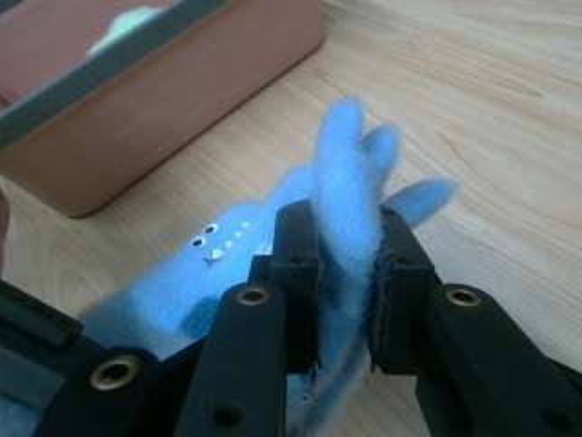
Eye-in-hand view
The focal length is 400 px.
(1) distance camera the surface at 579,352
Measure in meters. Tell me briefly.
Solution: It's 0.154m away.
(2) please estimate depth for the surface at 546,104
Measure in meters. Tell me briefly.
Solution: Depth: 0.225m.
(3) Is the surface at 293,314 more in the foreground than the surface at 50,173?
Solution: yes
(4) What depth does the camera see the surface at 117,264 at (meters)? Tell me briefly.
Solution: It's roughly 0.244m from the lens.
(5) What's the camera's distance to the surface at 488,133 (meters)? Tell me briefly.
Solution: That's 0.225m.
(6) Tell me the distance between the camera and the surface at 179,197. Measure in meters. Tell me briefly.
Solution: Around 0.262m.
